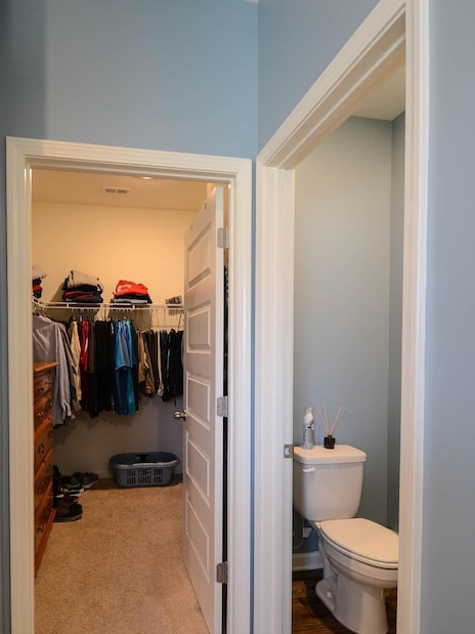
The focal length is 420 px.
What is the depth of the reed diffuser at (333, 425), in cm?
246.3
